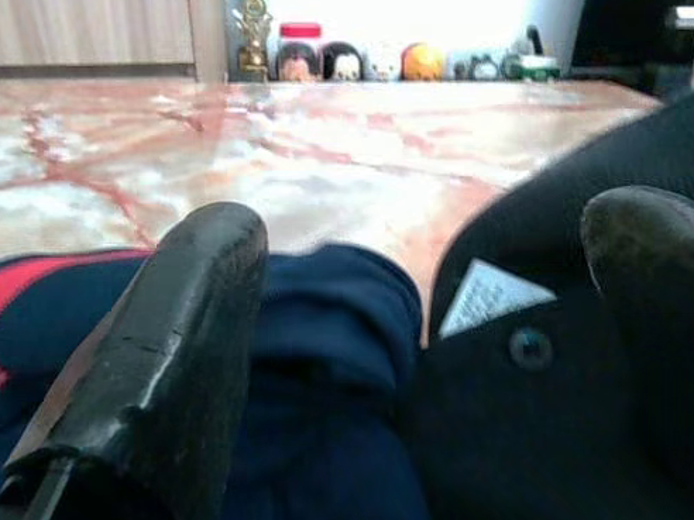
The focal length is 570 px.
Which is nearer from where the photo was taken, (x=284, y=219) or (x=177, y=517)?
(x=177, y=517)

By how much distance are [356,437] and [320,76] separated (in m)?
1.189

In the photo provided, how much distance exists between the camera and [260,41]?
118.5cm

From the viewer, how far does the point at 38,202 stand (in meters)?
0.408

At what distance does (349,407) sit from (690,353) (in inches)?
3.34

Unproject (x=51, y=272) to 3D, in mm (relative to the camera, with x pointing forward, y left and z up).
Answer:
(166, 88, -4)

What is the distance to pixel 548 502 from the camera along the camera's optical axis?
10.0 centimetres

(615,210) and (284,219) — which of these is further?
(284,219)

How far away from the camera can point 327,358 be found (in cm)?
13.7

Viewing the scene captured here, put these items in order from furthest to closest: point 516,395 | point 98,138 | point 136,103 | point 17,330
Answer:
point 136,103 > point 98,138 > point 17,330 > point 516,395

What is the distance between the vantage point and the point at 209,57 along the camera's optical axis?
0.936 meters

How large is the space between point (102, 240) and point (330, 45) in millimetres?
1025

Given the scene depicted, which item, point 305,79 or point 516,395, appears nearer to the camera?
point 516,395

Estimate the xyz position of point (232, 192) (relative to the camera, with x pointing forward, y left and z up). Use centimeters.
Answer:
(43.3, 8.8, 5.2)

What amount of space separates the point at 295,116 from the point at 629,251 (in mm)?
599

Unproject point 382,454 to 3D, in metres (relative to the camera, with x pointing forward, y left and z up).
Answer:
(0.135, -0.008, -0.046)

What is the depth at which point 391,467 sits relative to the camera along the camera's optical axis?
0.436 feet

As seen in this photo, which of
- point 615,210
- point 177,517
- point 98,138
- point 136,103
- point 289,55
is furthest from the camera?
point 289,55

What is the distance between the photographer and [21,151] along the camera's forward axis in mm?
508

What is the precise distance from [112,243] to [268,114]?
0.336m

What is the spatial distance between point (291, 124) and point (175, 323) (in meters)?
0.577

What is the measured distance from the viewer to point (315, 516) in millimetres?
127

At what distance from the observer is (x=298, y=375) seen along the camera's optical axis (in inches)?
5.43
